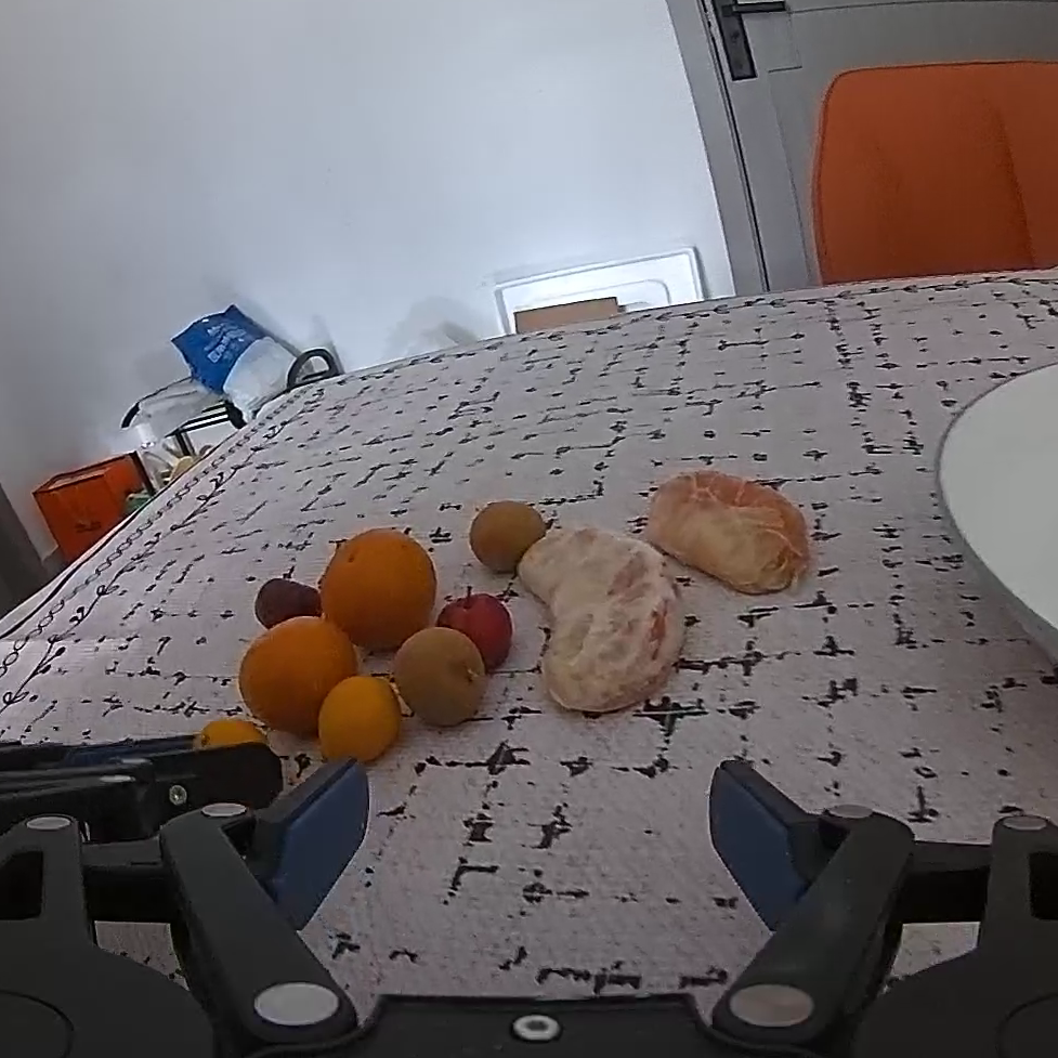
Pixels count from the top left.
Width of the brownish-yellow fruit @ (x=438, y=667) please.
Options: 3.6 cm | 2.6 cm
2.6 cm
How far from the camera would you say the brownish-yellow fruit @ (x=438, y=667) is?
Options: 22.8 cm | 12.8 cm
22.8 cm
